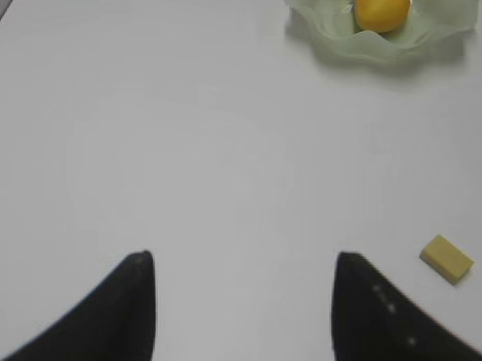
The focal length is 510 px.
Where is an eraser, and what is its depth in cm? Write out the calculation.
Pixel: (441, 254)
Opposite edges: (437, 270), (456, 247)
Apparent size = √((456 - 437)² + (270 - 247)²) = 30 px
Actual size ≈ 2.3 cm
Depth = focal length × actual size / apparent size = 510 × 2.3 / 30 = 39.1 cm
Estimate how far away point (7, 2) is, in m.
0.61
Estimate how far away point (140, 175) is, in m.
0.45
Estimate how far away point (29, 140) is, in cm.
47.4
